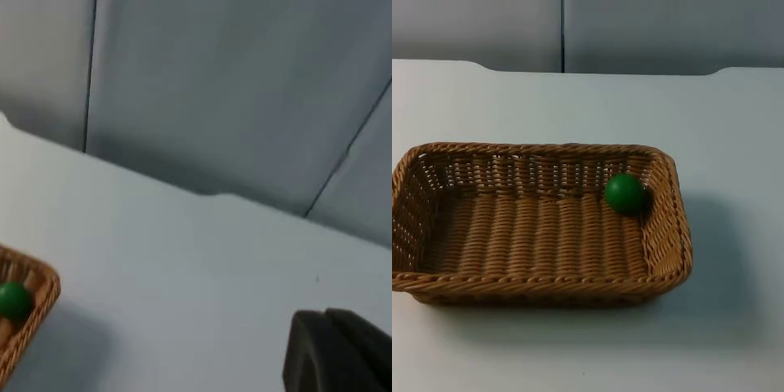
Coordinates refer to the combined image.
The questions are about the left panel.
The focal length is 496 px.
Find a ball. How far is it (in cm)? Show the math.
Position in the image: (11, 299)
Edges: (1, 317), (24, 286)
Apparent size = √((24 − 1)² + (317 − 286)²) = 39 px
True size ≈ 4.3 cm
Depth = focal length × true size / apparent size = 496 × 4.3 / 39 = 54.7 cm
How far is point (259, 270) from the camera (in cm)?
72.1
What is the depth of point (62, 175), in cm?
78.5
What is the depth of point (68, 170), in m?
0.79
